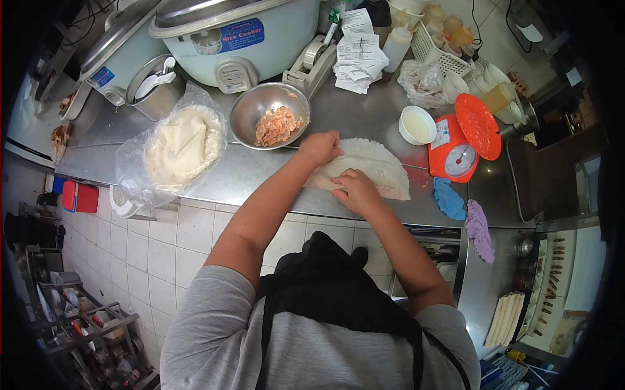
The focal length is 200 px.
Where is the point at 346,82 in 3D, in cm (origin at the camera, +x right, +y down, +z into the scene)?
(9.9, -30.2, 46.5)

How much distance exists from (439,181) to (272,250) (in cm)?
103.9

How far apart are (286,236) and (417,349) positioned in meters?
1.092

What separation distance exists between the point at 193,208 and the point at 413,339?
4.683 feet

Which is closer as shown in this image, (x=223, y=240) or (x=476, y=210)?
(x=223, y=240)

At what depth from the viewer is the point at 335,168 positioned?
17.39 inches

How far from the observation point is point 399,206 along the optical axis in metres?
0.449

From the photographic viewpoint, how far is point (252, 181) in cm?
43.0

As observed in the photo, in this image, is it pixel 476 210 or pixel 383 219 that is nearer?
pixel 383 219

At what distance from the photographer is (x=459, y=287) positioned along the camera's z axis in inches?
16.54

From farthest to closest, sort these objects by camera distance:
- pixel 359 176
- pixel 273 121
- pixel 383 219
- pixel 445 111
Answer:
pixel 445 111, pixel 273 121, pixel 359 176, pixel 383 219

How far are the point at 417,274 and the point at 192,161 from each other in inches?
20.81

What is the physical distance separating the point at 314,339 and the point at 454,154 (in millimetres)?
494

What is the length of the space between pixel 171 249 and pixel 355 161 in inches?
55.54

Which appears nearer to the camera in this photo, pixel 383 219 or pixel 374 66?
pixel 383 219

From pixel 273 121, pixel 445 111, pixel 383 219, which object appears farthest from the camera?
pixel 445 111

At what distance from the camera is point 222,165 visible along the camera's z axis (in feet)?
1.437

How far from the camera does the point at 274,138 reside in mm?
435

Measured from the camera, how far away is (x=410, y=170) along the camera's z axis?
458mm

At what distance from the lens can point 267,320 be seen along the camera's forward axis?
182mm

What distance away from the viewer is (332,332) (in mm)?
183

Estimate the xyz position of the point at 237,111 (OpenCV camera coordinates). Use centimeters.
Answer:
(-15.8, -18.6, 39.0)

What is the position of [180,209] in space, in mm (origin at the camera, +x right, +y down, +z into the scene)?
(-927, 99, 1220)
